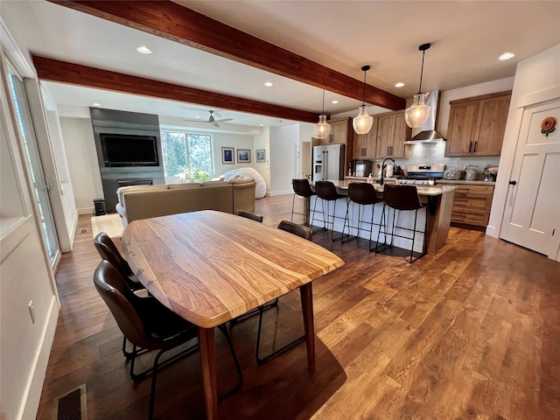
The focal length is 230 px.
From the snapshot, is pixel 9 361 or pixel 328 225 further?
pixel 328 225

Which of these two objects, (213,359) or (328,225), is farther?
(328,225)

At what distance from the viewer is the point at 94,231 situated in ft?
14.4

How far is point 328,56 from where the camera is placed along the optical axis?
3088mm

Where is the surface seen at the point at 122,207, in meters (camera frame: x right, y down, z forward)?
(-2.51, -0.03, 3.73)

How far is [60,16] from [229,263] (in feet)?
9.50

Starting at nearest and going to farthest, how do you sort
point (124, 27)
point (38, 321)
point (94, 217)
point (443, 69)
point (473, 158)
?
point (38, 321) → point (124, 27) → point (443, 69) → point (473, 158) → point (94, 217)

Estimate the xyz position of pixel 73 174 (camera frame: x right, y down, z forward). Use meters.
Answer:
(-5.09, -0.87, 5.76)

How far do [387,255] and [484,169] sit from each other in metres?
3.03

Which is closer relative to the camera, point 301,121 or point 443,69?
point 443,69

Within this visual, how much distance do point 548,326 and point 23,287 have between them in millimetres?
3616

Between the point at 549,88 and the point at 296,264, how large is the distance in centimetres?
418

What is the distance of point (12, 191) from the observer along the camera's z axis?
159cm

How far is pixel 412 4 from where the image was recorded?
81.0 inches

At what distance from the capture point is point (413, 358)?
152 centimetres

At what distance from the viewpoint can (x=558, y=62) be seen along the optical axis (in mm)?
2846

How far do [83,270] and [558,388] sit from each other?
4.19 metres

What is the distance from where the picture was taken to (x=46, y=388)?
1.34 meters

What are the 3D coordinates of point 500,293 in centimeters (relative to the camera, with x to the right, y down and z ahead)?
(210, 79, 223)

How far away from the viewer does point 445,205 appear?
311cm

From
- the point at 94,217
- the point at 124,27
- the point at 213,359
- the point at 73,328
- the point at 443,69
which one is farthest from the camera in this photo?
the point at 94,217

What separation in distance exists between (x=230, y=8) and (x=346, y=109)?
4.69m

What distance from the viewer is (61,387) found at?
1342 mm
